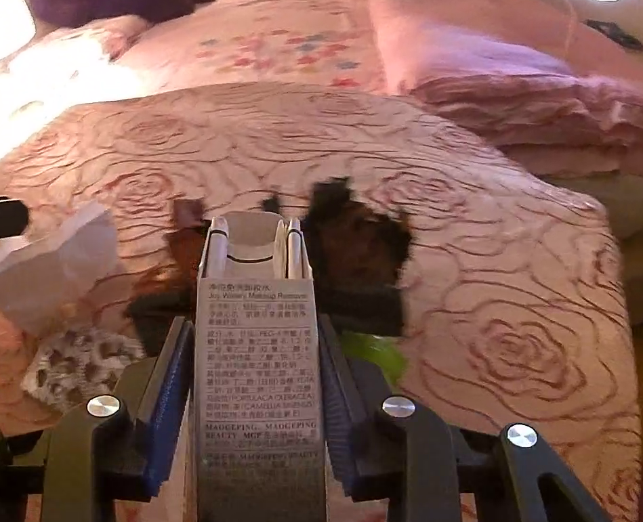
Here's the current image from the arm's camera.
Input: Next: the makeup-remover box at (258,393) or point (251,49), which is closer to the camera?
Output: the makeup-remover box at (258,393)
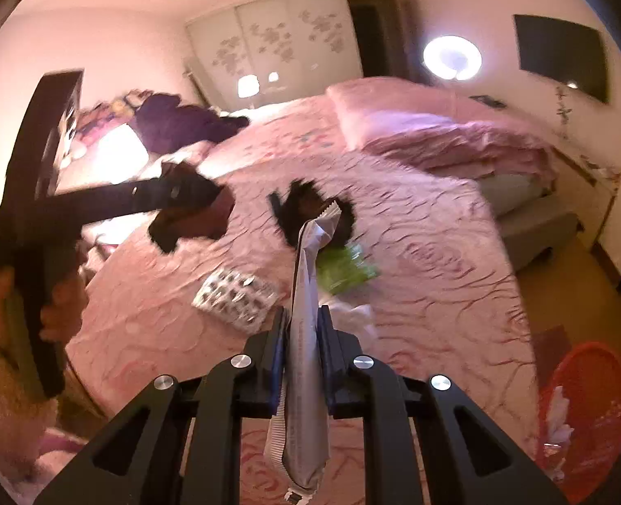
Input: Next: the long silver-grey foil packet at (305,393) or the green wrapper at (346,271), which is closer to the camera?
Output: the long silver-grey foil packet
